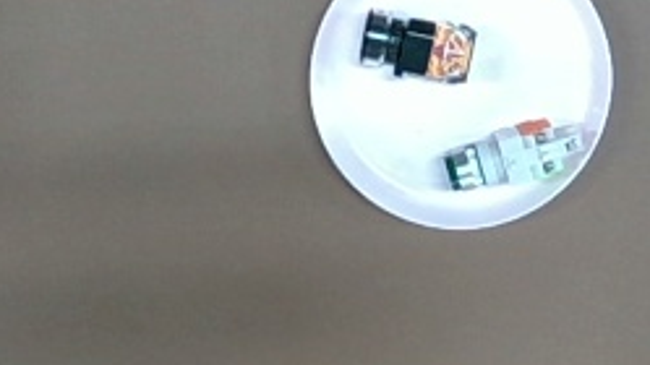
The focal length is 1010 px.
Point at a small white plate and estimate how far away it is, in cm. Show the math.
Position in the image: (390, 126)
Edge pixels: (311, 79), (612, 79)
Span in the image = 612 - 311 = 301 px
Real span: about 18.6 cm
Depth = focal length * real span / span in the image = 1010 * 18.6 / 301 = 62.4 cm
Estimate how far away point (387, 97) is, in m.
0.637
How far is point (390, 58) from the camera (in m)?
0.626
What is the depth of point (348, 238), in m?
0.658
